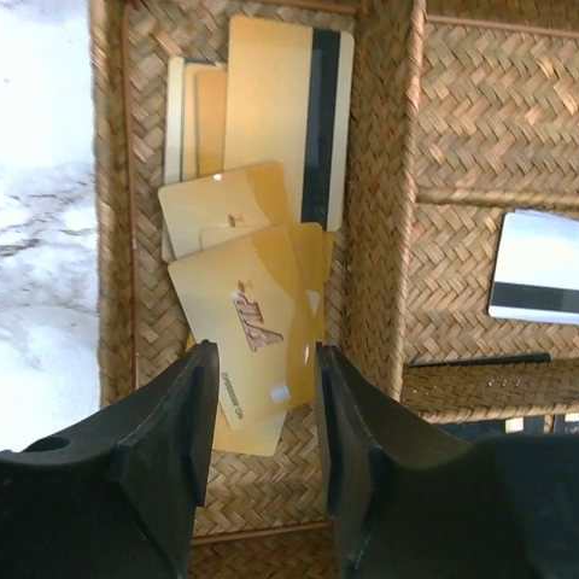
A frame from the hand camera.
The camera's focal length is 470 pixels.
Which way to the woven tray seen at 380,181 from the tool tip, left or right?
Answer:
right
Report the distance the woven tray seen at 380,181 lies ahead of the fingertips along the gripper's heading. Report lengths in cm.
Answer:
approx. 6.4 cm
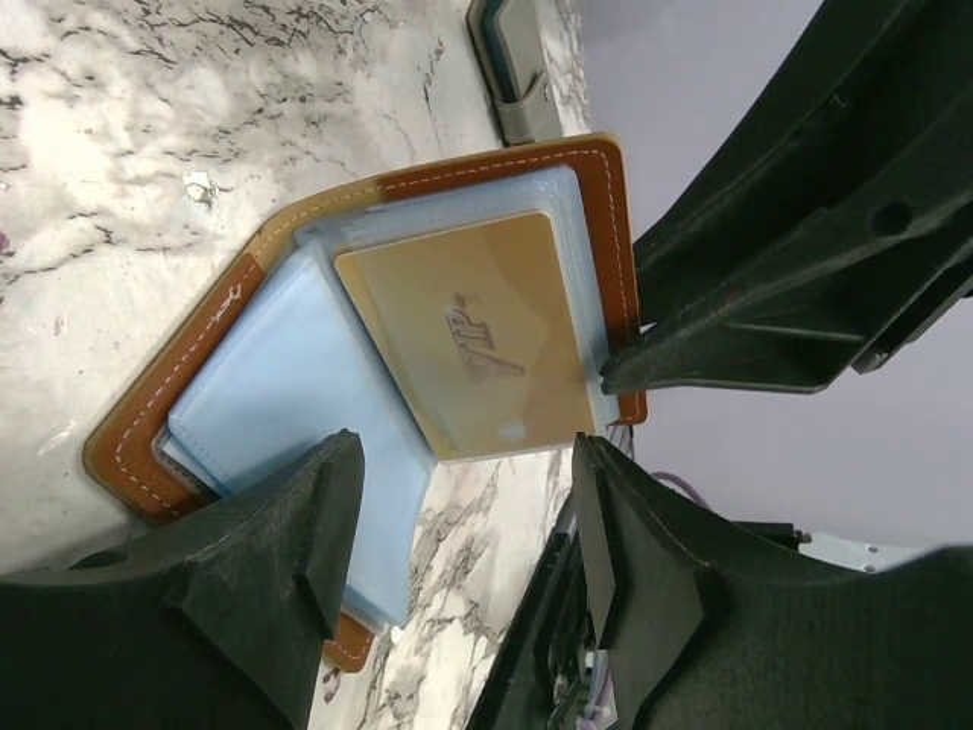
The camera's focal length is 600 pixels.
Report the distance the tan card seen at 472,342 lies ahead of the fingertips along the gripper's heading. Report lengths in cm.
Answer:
approx. 3.1 cm
